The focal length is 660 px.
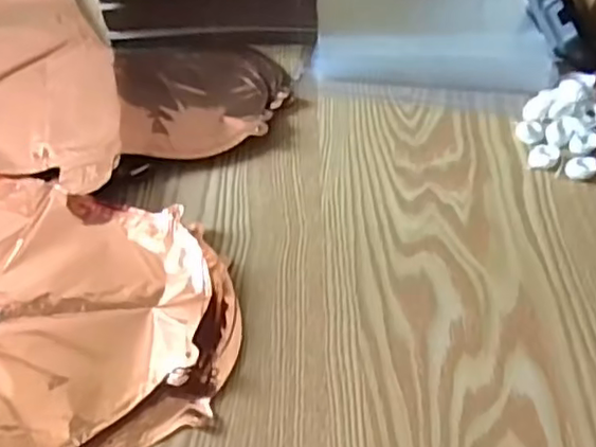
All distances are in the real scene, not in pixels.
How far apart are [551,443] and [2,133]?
461mm

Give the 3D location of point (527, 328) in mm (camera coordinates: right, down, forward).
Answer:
(145, 67, 422)

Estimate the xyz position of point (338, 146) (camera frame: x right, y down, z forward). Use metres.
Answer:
(0.032, -0.062, 0.537)

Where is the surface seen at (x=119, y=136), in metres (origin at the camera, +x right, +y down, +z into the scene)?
(-0.141, -0.069, 0.519)

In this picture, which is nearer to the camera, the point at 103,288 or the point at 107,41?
the point at 103,288

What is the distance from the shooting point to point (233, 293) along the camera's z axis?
43.9 cm

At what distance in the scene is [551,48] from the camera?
0.592 meters

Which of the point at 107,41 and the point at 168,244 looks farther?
the point at 107,41

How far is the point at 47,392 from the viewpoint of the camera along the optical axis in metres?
0.380

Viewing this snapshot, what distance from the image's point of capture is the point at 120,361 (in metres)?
0.397

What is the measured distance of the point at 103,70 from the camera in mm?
585

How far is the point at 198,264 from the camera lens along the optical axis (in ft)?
1.427

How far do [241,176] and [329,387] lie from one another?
0.628ft

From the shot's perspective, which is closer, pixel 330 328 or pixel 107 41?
pixel 330 328

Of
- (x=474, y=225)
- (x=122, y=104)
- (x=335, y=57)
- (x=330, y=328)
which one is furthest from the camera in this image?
(x=335, y=57)

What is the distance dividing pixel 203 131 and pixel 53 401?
0.243 metres

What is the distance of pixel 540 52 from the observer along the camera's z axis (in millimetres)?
595

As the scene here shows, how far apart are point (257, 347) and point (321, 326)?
0.142 ft

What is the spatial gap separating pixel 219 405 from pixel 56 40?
1.345 ft

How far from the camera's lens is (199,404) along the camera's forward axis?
0.383 meters

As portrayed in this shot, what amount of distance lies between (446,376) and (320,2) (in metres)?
0.403

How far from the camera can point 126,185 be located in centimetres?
49.8

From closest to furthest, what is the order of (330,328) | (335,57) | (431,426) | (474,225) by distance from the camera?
(431,426), (330,328), (474,225), (335,57)
